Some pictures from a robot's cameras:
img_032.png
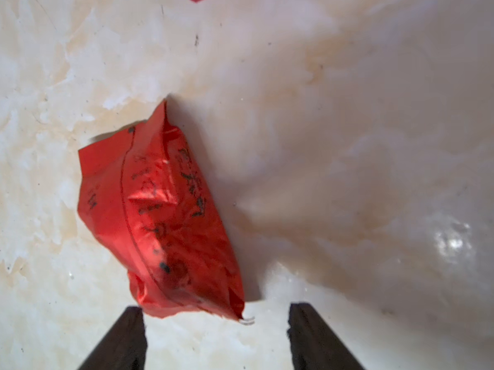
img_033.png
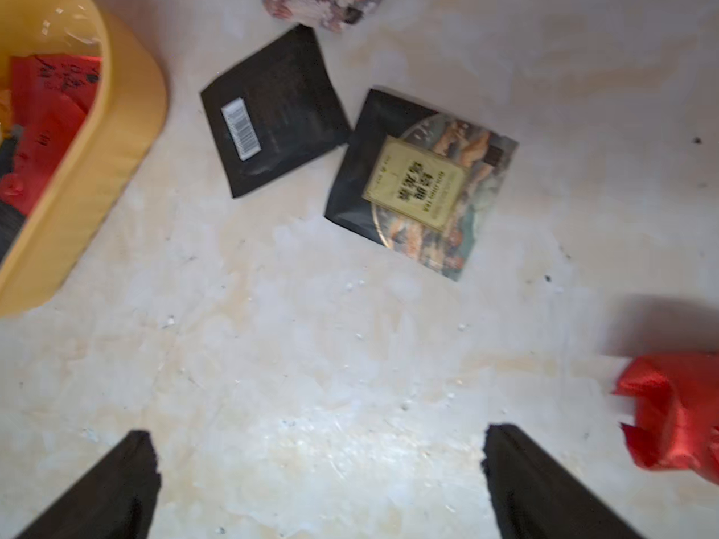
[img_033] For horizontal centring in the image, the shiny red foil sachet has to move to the left.
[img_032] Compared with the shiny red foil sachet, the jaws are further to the right in the image.
